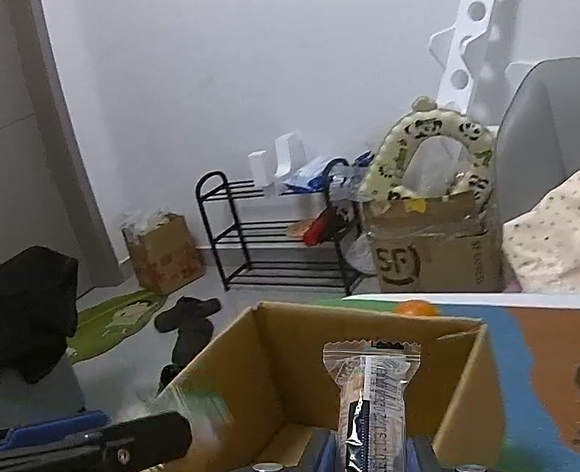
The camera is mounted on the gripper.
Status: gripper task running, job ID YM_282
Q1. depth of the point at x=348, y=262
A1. 2.18 metres

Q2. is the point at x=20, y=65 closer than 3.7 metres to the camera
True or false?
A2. True

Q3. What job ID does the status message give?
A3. YM_282

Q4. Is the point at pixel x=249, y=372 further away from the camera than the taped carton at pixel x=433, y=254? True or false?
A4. False

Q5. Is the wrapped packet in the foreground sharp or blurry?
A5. Sharp

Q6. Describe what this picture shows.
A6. A gripper holds a clear wrapped packet by an open cardboard box, in a room with a black rack and more boxes by the wall.

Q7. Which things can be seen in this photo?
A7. Cardboard boxes, a black rack, a wrapped packet, shoes, a green mat

